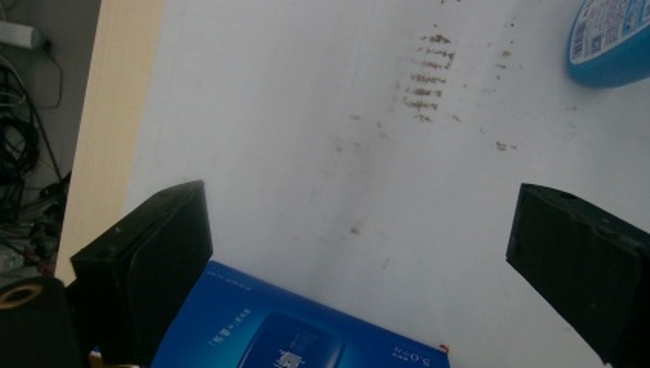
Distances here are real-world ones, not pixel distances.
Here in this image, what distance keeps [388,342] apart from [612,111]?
0.258 meters

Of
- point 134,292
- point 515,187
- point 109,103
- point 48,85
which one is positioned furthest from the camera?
point 48,85

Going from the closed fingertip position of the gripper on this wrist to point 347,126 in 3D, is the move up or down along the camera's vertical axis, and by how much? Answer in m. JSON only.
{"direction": "up", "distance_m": 0.058}

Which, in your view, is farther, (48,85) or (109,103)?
(48,85)

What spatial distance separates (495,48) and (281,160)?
20.5cm

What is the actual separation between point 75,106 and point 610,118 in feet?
4.515

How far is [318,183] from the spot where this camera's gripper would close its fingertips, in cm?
19.6

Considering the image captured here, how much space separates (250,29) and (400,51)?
140mm

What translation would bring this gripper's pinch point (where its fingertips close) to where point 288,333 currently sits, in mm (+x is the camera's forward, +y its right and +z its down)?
(144, -38, 110)

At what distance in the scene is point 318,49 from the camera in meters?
0.298

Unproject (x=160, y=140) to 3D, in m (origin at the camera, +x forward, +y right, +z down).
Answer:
(0.340, -0.168, -0.044)

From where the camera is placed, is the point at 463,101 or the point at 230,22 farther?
the point at 230,22

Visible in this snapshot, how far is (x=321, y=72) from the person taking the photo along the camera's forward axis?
299mm

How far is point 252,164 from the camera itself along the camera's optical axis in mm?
320

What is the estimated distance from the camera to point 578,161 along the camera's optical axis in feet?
0.863

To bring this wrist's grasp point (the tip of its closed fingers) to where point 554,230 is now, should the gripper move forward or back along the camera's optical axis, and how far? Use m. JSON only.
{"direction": "back", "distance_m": 0.038}

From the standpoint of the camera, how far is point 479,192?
280mm

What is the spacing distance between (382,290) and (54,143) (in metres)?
1.310

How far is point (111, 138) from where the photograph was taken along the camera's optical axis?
36.3cm

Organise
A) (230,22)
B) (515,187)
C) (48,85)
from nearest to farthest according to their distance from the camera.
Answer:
(515,187) < (230,22) < (48,85)

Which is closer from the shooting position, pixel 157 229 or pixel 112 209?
pixel 157 229

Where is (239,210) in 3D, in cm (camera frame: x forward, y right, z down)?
(32.8, -8.3, 2.7)

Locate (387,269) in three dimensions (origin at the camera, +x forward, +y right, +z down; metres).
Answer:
(0.302, 0.058, 0.078)

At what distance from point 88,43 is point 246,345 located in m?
1.252

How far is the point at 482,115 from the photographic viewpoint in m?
0.274

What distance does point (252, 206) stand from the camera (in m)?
0.324

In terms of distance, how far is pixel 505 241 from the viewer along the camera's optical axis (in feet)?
0.916
